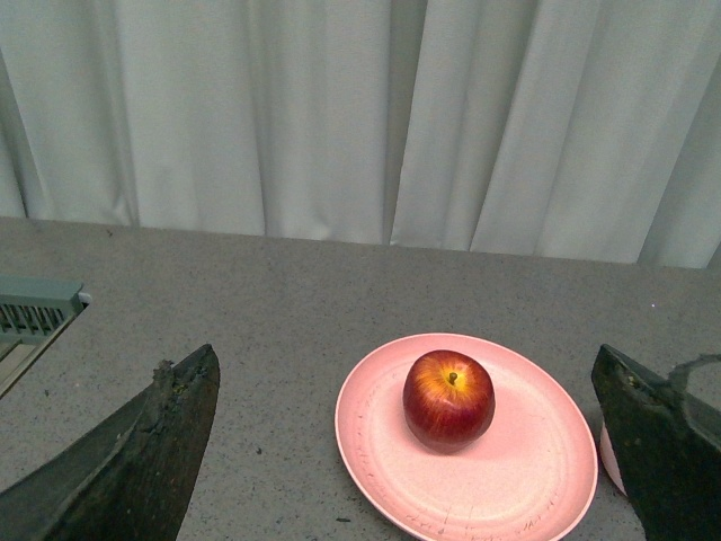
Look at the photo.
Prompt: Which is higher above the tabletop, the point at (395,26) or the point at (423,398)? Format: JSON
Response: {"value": "point at (395,26)"}

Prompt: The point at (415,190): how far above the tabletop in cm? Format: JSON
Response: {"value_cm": 10.0}

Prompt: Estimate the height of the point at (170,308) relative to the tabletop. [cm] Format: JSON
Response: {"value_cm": 0.0}

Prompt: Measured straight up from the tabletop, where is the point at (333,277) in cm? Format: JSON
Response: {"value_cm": 0.0}

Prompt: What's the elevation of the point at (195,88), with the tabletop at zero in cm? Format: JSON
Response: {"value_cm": 22.2}

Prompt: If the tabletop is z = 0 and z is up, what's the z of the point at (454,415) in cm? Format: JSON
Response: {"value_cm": 6.4}

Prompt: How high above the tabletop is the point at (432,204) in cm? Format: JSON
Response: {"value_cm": 7.7}

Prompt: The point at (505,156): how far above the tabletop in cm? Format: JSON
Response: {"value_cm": 16.4}

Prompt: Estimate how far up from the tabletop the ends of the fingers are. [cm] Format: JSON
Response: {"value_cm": 27.6}

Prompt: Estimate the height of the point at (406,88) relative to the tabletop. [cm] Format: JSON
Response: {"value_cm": 23.7}

